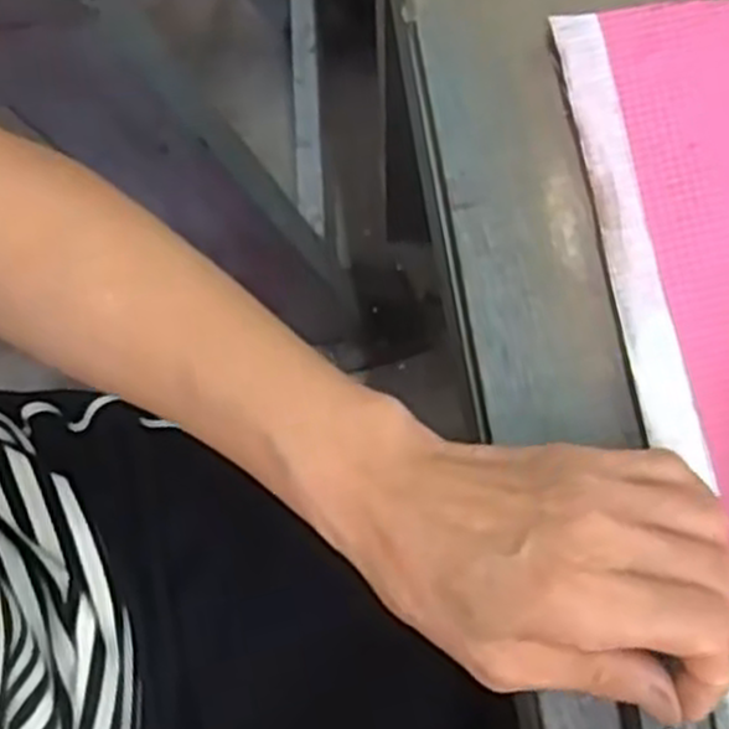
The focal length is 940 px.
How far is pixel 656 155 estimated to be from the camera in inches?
14.70

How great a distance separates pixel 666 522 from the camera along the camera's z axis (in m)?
0.307

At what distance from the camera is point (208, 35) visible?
1148mm

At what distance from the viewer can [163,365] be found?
0.341m

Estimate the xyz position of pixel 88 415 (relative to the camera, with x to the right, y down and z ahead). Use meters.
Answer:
(-0.152, 0.026, 0.531)

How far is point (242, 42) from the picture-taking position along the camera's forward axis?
1.162 metres

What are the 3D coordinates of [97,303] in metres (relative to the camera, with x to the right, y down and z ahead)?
(-0.095, -0.023, 0.338)

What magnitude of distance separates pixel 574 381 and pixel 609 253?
5.3cm

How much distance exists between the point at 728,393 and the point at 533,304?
0.266 ft

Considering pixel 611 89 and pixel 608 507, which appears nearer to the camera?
pixel 608 507

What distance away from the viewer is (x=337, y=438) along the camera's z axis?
0.328 m

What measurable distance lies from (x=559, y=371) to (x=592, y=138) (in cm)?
9.6

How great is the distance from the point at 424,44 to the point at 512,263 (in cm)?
10.8

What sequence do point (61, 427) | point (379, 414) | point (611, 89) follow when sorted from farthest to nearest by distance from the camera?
1. point (61, 427)
2. point (611, 89)
3. point (379, 414)

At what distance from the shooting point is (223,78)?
1.190 metres

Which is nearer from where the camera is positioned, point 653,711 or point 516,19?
point 653,711

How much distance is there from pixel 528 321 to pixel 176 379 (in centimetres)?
13.9

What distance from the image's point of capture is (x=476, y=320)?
0.375 m

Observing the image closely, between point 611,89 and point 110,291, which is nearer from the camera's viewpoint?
point 110,291

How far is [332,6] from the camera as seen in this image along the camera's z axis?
3.654 feet

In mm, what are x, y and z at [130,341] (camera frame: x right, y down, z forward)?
(-83, -9, 341)

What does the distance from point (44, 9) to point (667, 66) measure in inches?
12.76

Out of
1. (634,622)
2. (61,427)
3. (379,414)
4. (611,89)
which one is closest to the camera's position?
(634,622)
